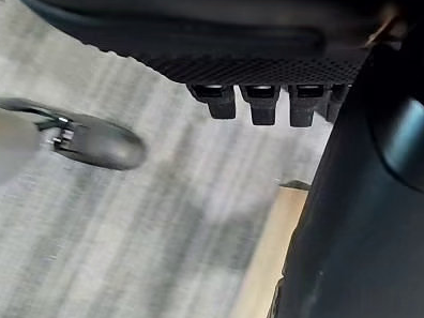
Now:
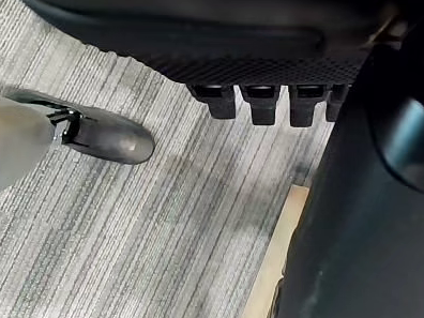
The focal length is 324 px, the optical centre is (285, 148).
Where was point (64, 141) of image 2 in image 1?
[54, 148]
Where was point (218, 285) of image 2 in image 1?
[209, 287]
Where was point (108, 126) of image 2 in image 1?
[100, 133]
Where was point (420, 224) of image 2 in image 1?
on the gripper
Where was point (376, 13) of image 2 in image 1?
on the gripper
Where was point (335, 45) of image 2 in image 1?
on the gripper
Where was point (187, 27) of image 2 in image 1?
on the gripper
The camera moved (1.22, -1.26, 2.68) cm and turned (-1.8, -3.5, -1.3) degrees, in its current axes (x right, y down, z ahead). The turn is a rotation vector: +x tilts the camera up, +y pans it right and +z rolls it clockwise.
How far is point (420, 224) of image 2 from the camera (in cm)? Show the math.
In image 1: it moves with the camera, so can't triangulate
Depth by eye ≈ 7.6 cm
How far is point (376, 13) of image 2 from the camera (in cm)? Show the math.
In image 1: it moves with the camera, so can't triangulate
Depth by eye ≈ 5.6 cm
